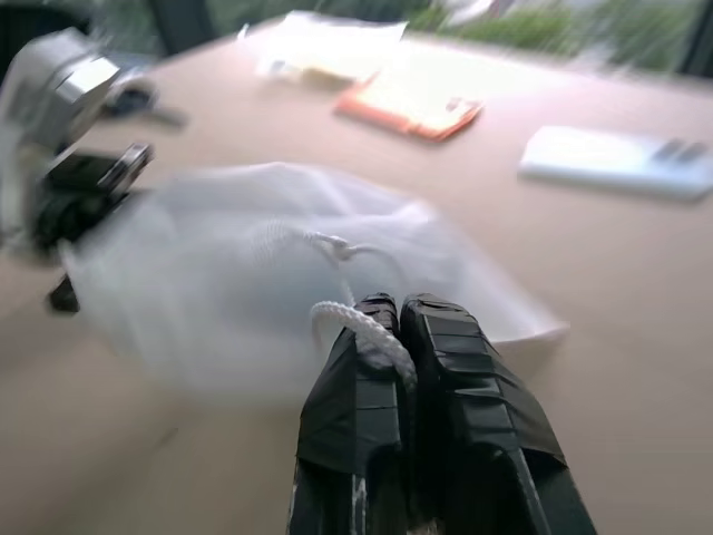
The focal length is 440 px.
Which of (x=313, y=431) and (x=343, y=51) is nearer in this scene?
(x=313, y=431)

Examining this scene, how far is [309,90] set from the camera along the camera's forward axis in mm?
566

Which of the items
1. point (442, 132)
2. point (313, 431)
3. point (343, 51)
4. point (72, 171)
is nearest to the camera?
point (313, 431)

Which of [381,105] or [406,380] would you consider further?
[381,105]

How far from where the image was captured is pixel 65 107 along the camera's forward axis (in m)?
0.20

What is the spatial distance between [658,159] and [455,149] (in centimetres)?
16.8

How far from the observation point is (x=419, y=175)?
0.39 meters

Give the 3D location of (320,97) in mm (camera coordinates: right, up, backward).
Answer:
(-38, 212, -546)

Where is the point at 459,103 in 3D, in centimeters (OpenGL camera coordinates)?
(11.8, 18.0, -47.9)

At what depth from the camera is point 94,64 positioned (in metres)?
0.21

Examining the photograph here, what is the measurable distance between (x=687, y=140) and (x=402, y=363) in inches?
17.27

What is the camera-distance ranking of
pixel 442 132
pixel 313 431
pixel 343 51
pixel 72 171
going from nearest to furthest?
pixel 313 431 → pixel 72 171 → pixel 442 132 → pixel 343 51

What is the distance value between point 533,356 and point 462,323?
0.19 metres

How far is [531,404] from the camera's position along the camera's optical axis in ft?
0.20

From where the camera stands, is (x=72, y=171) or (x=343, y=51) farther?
(x=343, y=51)

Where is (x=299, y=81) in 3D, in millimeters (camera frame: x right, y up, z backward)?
(-69, 248, -586)

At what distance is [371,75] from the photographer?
568 mm

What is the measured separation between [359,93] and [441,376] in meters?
0.50

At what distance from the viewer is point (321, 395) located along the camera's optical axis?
0.06m

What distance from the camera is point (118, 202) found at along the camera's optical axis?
23.5cm

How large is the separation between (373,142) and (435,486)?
16.36 inches

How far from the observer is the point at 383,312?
0.08 m

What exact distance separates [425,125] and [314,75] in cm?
20.6
